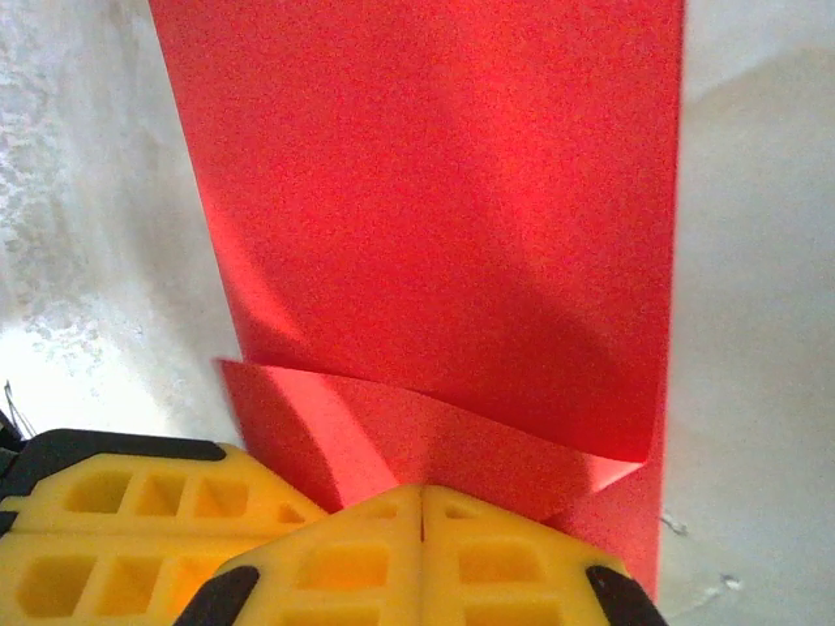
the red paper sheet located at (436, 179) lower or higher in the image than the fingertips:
higher
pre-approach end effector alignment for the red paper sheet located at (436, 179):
0.2 cm right, 5.8 cm up
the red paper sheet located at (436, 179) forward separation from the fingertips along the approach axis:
0.8 cm
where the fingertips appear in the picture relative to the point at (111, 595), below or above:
above
